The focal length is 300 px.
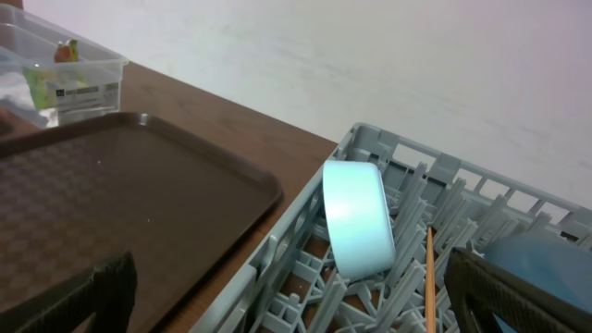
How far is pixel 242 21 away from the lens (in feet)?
1.98

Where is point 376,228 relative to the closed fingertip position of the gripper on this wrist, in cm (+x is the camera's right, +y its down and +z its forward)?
(6.8, 1.7, 14.7)

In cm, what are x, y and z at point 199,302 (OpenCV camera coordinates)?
(-8.1, 11.9, 25.8)

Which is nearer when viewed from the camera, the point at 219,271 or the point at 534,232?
the point at 219,271

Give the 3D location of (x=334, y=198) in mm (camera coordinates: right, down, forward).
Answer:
(34, 27, 245)

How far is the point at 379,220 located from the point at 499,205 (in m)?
0.29

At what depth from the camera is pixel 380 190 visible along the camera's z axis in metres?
0.26

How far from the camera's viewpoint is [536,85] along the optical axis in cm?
47.3

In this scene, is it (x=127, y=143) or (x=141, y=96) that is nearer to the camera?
(x=127, y=143)

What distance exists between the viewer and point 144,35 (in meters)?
0.70

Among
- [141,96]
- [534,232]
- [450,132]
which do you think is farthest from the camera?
[141,96]

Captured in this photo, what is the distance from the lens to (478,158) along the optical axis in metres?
0.54

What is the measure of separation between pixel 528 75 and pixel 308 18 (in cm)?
37.9

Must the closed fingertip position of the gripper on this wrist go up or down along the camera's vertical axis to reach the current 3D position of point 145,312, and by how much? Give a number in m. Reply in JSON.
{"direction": "down", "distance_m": 0.083}

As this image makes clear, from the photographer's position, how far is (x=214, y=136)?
0.52 meters

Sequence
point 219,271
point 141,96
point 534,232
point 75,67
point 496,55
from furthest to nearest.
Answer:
1. point 141,96
2. point 496,55
3. point 534,232
4. point 75,67
5. point 219,271

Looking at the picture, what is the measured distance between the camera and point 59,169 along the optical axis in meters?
0.35

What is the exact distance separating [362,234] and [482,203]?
300 millimetres

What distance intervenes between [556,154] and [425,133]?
208 mm

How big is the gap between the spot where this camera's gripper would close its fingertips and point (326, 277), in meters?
0.23

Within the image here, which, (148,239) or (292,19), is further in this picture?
(292,19)

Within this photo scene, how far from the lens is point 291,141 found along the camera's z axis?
1.922 ft

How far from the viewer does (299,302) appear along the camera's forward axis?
0.27m

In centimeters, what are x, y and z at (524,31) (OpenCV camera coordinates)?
(35.4, -20.4, 45.5)

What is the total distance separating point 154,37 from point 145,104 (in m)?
0.23

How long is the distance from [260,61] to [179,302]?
19.59 inches

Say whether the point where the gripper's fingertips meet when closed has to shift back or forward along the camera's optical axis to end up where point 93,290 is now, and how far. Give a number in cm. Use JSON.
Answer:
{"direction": "back", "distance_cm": 2.4}
